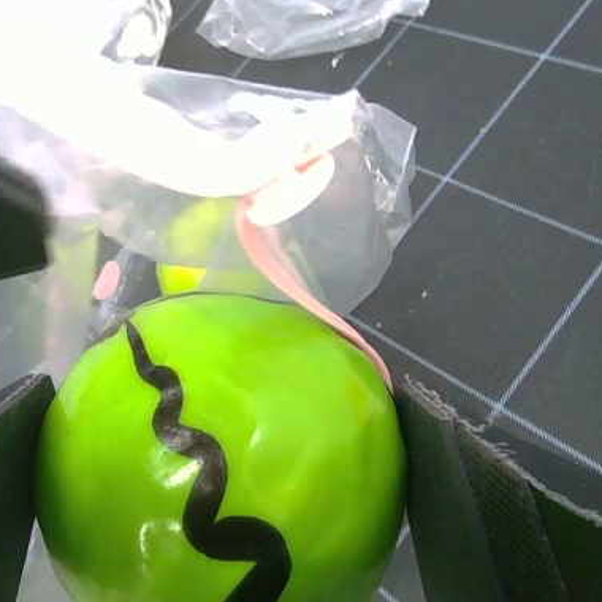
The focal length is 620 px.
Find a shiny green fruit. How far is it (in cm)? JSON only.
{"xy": [222, 460], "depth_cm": 10.3}
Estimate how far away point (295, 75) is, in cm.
47.2
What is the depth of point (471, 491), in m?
0.102
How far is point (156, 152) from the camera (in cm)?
10.0
